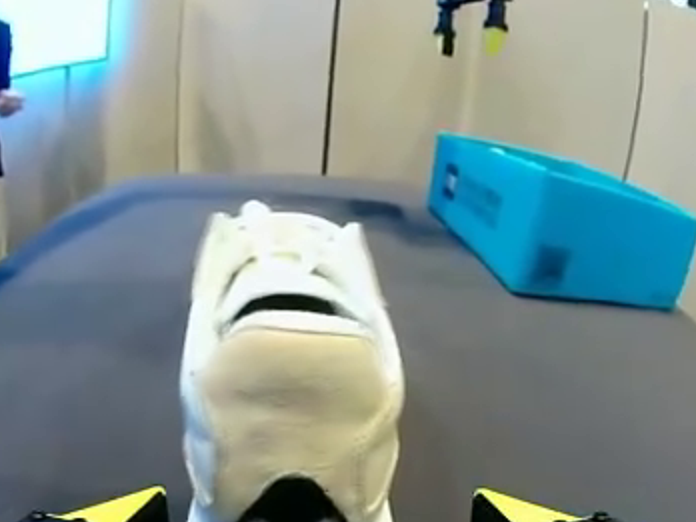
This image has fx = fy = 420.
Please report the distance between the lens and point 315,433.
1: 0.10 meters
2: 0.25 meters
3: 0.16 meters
1
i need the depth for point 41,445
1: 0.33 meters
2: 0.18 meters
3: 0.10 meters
2
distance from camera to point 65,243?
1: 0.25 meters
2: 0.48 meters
2
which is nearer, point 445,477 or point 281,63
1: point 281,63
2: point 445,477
2
